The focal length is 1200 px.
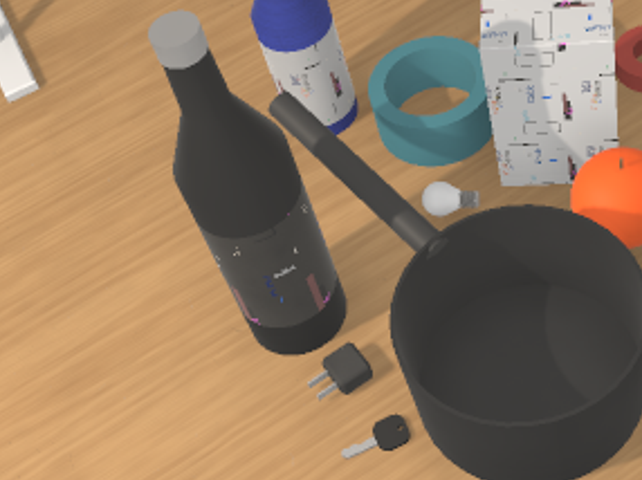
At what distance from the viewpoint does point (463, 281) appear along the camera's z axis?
0.867m

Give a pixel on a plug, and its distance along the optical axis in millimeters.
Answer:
[344, 371], 860 millimeters

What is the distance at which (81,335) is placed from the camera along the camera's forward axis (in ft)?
3.137

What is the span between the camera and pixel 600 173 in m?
0.850

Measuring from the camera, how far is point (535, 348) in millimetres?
852
